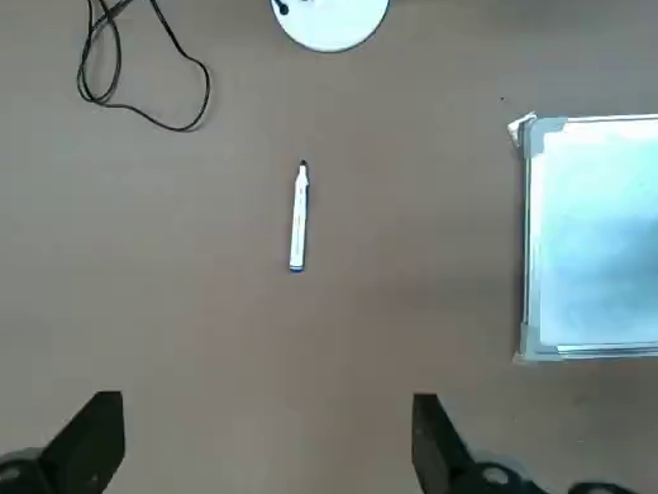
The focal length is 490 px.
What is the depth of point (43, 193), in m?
0.621
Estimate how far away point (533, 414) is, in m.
0.628
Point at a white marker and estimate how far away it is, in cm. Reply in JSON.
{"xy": [301, 183], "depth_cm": 60.1}
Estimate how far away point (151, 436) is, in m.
0.651
